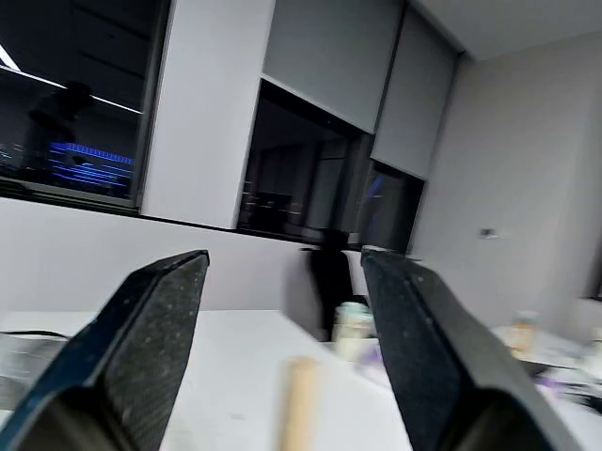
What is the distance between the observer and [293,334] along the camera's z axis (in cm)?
84.7

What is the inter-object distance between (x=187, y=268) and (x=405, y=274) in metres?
0.06

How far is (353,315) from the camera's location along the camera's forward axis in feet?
2.56

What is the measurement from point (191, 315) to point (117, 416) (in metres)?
0.03

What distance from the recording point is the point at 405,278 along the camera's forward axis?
68 mm

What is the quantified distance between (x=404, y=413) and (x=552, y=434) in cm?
3.2

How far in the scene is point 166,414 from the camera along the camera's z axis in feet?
0.23

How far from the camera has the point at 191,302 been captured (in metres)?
0.09

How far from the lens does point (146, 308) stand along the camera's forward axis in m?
0.06

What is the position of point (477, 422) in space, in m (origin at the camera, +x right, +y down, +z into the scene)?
(0.033, 0.033, 0.051)

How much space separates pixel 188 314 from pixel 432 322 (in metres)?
0.07

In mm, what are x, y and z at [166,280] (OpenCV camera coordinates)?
(-32, 10, 71)

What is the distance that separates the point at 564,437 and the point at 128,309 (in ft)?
0.27

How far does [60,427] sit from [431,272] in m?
0.08

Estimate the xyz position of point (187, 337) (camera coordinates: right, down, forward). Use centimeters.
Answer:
(-3.2, 2.8, 8.3)

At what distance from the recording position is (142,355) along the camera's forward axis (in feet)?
0.20

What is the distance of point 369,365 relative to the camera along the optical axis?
74.4cm

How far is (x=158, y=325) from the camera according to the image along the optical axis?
0.218 feet
